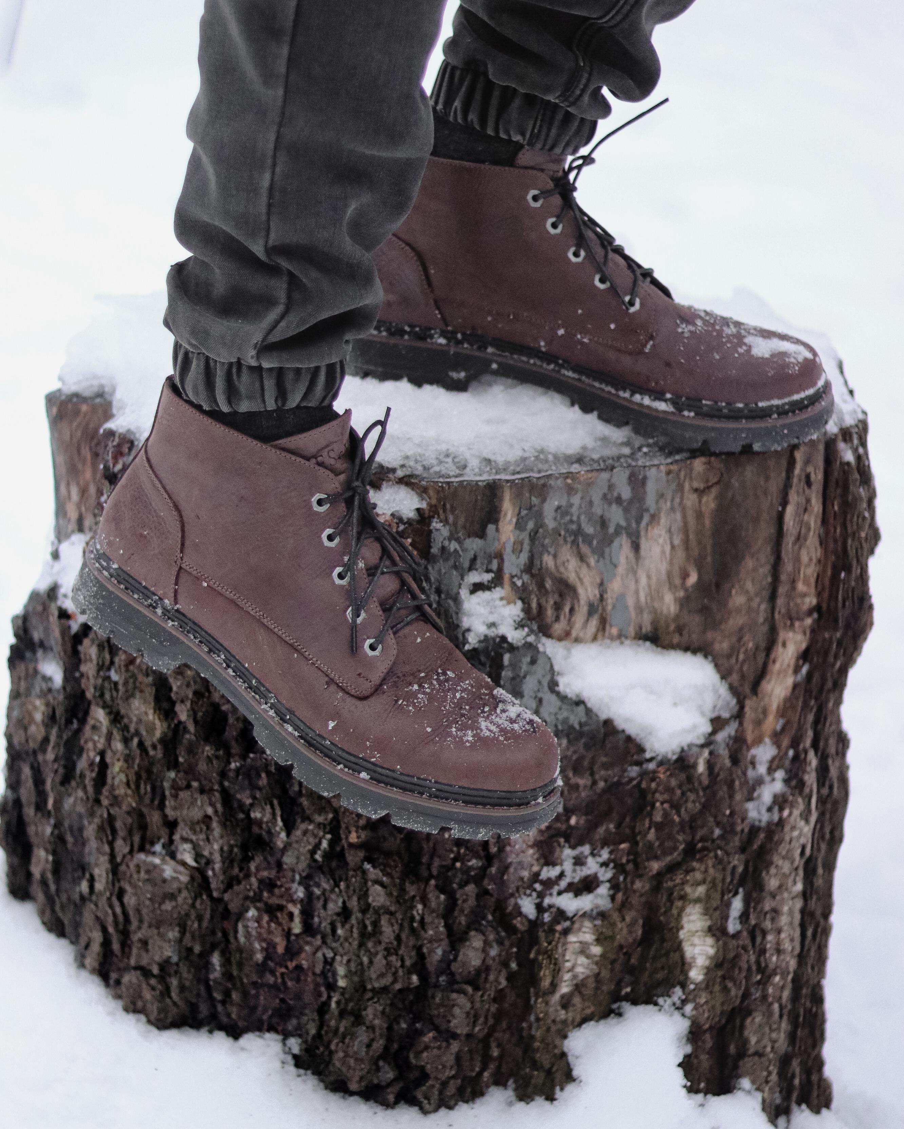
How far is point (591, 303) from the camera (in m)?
2.104
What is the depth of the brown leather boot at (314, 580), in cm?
199.1
